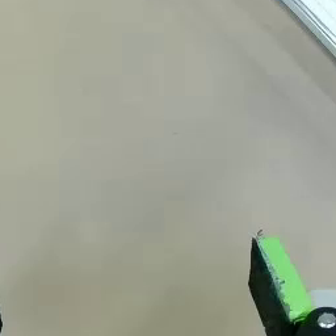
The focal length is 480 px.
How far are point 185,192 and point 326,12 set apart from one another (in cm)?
12.2

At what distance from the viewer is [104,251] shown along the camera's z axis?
0.247 meters

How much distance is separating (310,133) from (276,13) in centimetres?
6.6

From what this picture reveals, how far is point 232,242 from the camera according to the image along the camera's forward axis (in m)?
0.246

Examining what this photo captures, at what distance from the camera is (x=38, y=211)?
0.814ft

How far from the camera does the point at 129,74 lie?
248 mm

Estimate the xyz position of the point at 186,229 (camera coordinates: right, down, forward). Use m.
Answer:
(0.010, 0.032, 0.246)

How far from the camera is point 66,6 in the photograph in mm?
249

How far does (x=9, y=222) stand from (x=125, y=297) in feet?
0.244

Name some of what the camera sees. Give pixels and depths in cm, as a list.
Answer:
- worktop (55, 92): 24.8 cm

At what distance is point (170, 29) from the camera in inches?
9.74

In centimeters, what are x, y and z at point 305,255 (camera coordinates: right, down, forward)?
(7.4, 4.7, 24.5)

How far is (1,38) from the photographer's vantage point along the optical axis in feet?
0.817

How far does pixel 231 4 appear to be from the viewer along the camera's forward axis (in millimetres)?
246

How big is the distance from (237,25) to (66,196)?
0.424ft
